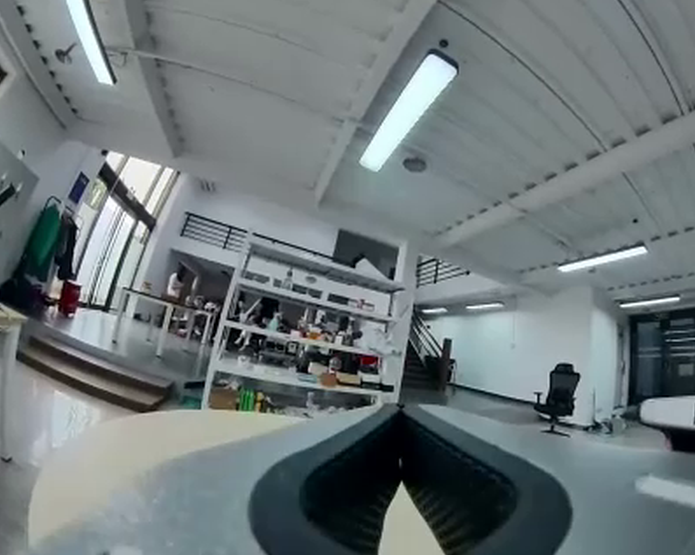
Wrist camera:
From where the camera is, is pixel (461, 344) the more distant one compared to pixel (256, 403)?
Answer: yes
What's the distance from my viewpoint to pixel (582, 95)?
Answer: 109 cm from the camera.
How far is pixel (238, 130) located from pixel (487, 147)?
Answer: 238 cm or so.
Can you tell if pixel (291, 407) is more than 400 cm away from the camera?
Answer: no
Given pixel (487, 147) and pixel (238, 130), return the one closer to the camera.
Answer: Pixel (487, 147) is closer.
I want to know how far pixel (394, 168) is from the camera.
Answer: 251 cm, roughly.
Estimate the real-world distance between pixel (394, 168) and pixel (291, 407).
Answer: roughly 264 cm
